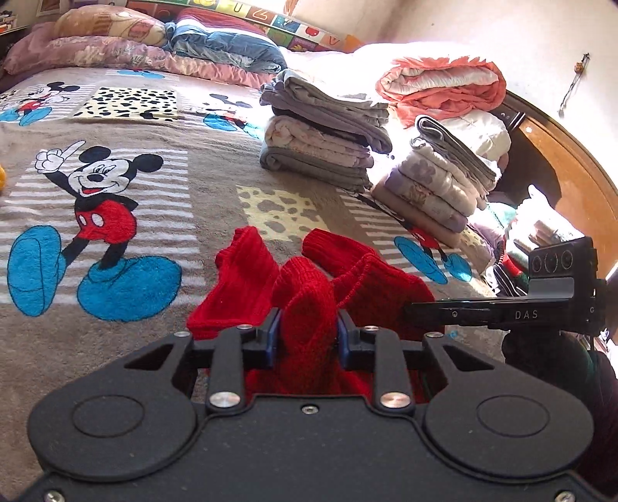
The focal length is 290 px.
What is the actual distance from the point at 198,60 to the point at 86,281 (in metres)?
1.110

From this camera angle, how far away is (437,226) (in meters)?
0.615

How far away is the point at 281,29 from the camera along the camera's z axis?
1321mm

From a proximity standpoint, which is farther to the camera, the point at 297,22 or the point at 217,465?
the point at 297,22

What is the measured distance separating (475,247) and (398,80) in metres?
0.651

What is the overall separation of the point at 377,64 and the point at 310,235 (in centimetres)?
87.8

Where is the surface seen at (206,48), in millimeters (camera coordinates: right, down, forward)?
(-432, -834, 930)

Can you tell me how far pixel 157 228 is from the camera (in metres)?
0.315

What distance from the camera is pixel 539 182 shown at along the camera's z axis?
87.8 cm

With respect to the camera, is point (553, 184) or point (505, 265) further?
point (553, 184)

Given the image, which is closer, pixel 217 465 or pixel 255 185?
pixel 217 465

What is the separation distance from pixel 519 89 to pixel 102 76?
5.788ft

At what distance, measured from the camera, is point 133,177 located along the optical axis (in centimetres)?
35.9

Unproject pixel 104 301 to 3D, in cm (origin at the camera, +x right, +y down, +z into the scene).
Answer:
(-19.4, 5.0, 21.7)

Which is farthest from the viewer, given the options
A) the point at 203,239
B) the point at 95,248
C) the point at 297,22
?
the point at 297,22

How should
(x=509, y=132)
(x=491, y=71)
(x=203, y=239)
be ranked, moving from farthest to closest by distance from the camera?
1. (x=509, y=132)
2. (x=491, y=71)
3. (x=203, y=239)

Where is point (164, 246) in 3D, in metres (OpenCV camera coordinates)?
(-0.167, -0.003, 0.300)

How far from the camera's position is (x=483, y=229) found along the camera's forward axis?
0.786 m

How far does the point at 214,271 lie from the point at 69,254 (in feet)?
0.568

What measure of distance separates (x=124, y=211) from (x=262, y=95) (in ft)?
1.034

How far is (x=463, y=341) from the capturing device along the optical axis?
38.6cm

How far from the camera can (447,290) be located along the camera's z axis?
0.475m

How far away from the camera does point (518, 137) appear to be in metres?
0.950
